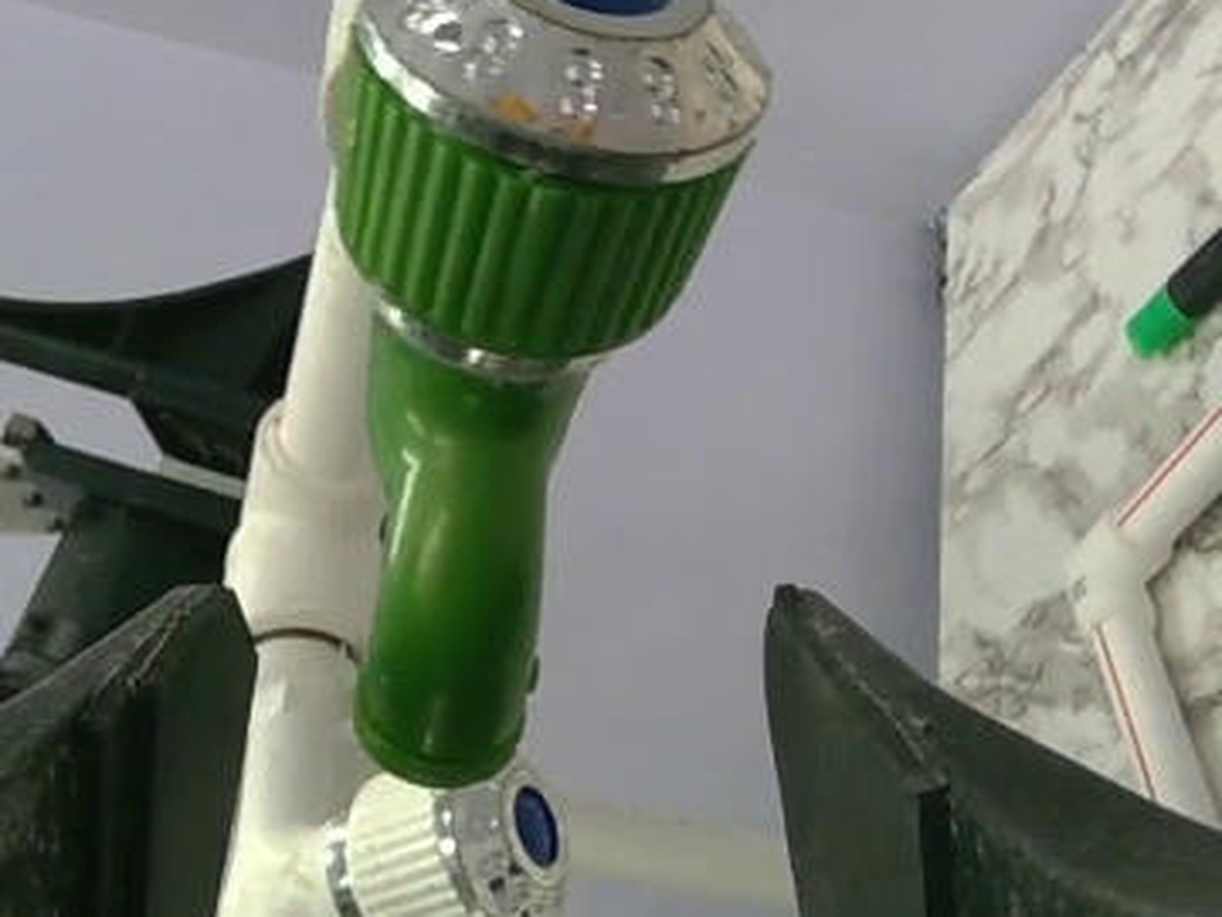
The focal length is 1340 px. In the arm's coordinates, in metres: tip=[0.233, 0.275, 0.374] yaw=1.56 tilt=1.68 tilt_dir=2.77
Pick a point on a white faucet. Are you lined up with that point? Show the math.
White faucet: pixel (405, 871)
Going straight down, the gripper lands at: (525, 634)
Offset right in the picture ≈ -0.088 m
Offset up in the picture ≈ 0.047 m, after correcting for the viewing angle (in raw pixels, the point is below the landing spot)
Picture right, in the arm's axes = (cos(yaw), sin(yaw)) = (cos(1.56), sin(1.56)) = (0.011, 1.000)
Picture up, in the arm's axes = (-sin(yaw), cos(yaw)) = (-1.000, 0.011)
Move = offset right × picture right + offset up × picture up = -0.088 × (0.011, 1.000) + 0.047 × (-1.000, 0.011) = (-0.048, -0.087) m
Target = tip + move = (0.233, 0.275) + (-0.048, -0.087) = (0.185, 0.188) m
Distance to move = √((-0.048)² + (-0.087)²) = 0.099 m
Lined up (within 0.02 m)? 0.099 ≥ 0.02, so no
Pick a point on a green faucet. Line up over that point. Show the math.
Green faucet: pixel (497, 307)
Going straight down, the gripper lands at: (525, 634)
Offset right in the picture ≈ 0.041 m, after correcting for the viewing angle (in raw pixels, the point is left of the landing spot)
Offset up in the picture ≈ -0.012 m, after correcting for the viewing angle (in raw pixels, the point is above the landing spot)
Picture right, in the arm's axes = (cos(yaw), sin(yaw)) = (cos(1.56), sin(1.56)) = (0.011, 1.000)
Picture up, in the arm's axes = (-sin(yaw), cos(yaw)) = (-1.000, 0.011)
Move = offset right × picture right + offset up × picture up = 0.041 × (0.011, 1.000) + (-0.012) × (-1.000, 0.011) = (0.012, 0.041) m
Target = tip + move = (0.233, 0.275) + (0.012, 0.041) = (0.245, 0.316) m
Distance to move = √(0.012² + 0.041²) = 0.043 m
Lined up to begin with (within 0.02 m)? 0.043 ≥ 0.02, so no
